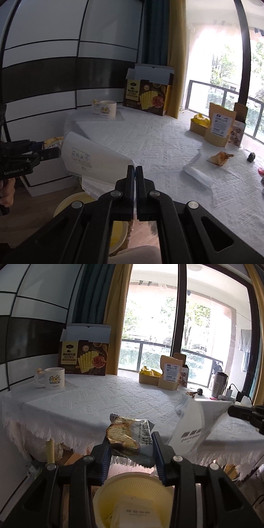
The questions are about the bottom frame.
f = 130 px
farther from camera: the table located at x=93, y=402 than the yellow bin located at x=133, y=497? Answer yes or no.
Yes
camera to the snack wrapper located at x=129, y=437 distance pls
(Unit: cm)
10.7
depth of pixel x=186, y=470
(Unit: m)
0.063
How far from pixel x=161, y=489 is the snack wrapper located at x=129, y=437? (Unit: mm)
303
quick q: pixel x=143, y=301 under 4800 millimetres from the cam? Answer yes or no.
Yes
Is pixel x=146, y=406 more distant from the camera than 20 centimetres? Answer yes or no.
Yes
